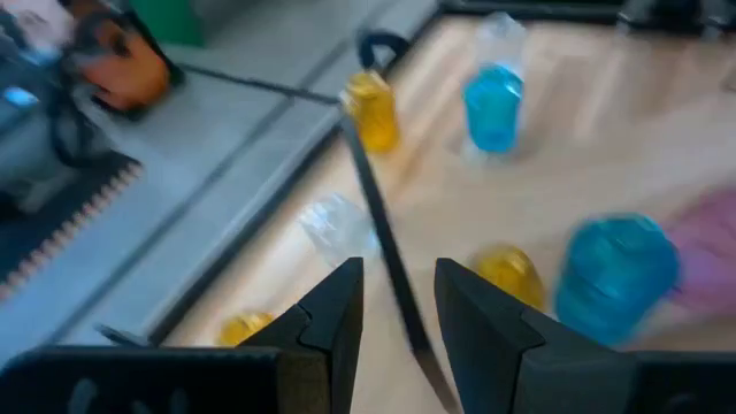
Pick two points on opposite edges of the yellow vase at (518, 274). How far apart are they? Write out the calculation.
Actual size ≈ 4.2 cm
Edges: (481, 251), (543, 289)
Apparent size = sqrt((543 - 481)^2 + (289 - 251)^2) = 73 px
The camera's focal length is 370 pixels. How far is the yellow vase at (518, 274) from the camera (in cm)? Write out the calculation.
Distance = focal length * actual size / apparent size = 370 * 4.2 / 73 = 21.3 cm
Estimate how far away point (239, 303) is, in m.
0.438
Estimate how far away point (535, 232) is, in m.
0.354
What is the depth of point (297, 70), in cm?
244.5
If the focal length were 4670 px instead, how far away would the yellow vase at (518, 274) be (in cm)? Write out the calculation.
Distance = focal length * actual size / apparent size = 4670 * 4.2 / 73 = 268.7 cm
